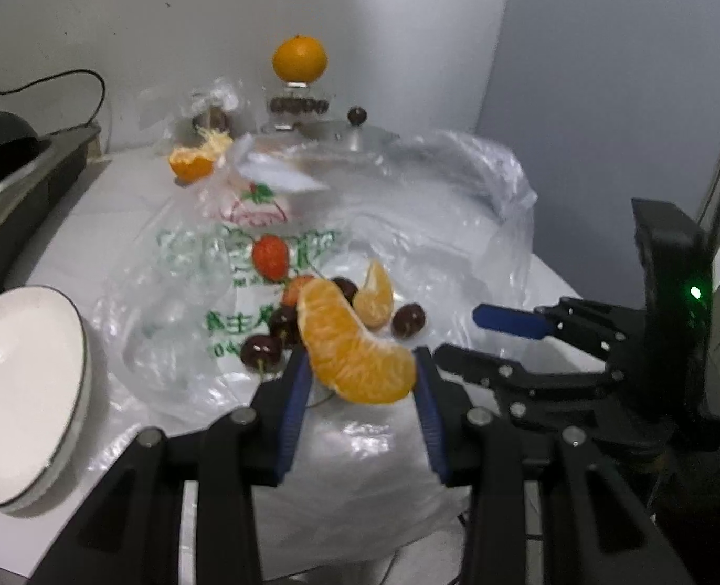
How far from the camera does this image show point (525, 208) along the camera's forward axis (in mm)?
205

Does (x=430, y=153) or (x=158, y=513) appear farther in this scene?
(x=430, y=153)

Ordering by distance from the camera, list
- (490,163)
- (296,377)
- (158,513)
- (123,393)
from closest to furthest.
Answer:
1. (158,513)
2. (296,377)
3. (123,393)
4. (490,163)

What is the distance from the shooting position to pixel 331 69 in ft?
1.869

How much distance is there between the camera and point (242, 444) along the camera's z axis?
7.0 centimetres

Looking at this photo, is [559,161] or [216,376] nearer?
[216,376]

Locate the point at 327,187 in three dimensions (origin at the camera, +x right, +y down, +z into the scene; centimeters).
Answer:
(-2.9, -9.2, 27.0)

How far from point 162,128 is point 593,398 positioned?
0.739m

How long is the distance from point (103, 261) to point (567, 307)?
40.4cm

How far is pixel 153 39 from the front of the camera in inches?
14.28

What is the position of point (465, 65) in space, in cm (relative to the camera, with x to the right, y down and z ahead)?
(28.5, -60.2, 67.2)

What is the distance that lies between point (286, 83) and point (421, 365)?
1.758ft

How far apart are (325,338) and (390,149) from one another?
176mm

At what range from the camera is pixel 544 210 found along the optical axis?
530mm

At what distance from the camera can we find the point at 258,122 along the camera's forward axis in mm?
565

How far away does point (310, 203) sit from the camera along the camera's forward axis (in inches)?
10.73

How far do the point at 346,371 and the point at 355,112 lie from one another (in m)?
0.404

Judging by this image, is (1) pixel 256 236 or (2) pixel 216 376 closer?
(2) pixel 216 376

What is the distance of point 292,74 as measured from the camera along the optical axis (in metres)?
0.434

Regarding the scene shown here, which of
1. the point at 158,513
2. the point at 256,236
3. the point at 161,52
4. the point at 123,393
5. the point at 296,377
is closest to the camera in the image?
the point at 158,513

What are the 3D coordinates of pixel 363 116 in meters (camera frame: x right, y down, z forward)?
(0.006, -0.248, 0.409)

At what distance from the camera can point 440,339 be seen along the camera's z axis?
24.6 cm

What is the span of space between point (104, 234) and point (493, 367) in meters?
0.389
